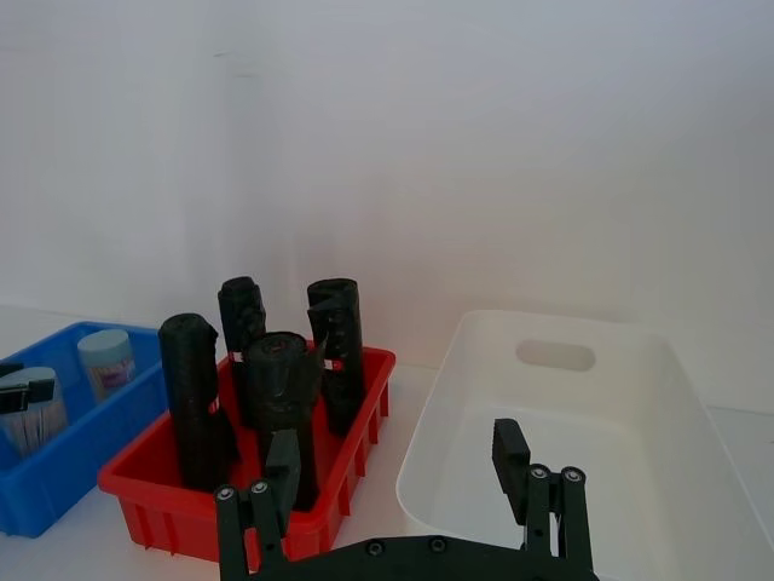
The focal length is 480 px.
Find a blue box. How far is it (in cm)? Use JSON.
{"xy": [41, 484], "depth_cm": 37.2}
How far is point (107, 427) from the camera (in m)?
0.433
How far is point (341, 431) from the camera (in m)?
0.481
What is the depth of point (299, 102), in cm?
53.8
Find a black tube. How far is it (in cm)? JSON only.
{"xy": [206, 438], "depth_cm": 39.3}
